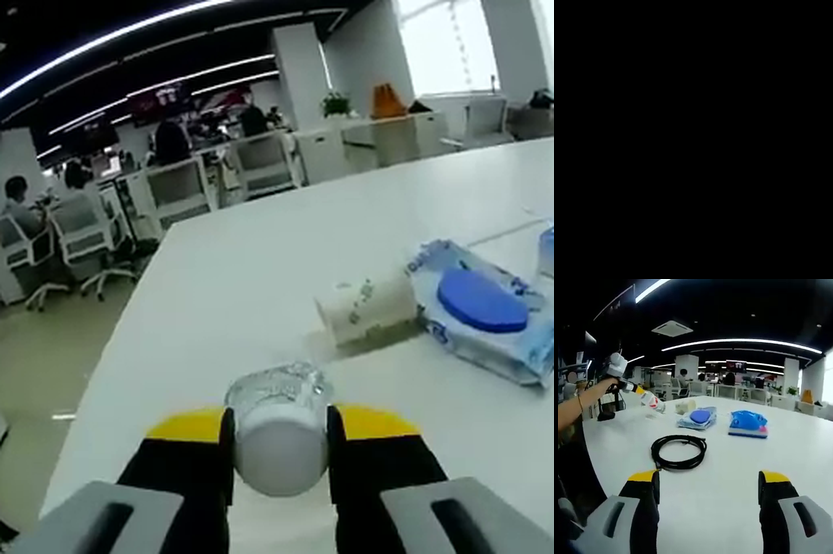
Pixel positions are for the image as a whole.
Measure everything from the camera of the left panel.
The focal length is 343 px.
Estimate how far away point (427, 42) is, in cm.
380.8
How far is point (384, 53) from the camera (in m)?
4.729
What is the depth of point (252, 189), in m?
2.952
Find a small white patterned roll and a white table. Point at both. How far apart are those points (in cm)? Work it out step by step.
Small white patterned roll: pixel (366, 308), depth ≈ 30.6 cm
White table: pixel (263, 282), depth ≈ 50.3 cm
Offset in the image plane ≈ 11.0 cm
Depth offset = 50.3 - 30.6 = 19.7 cm
Distance = √(offset in the image plane² + depth offset²) = √(11.0² + 19.7²) = 22.6 cm
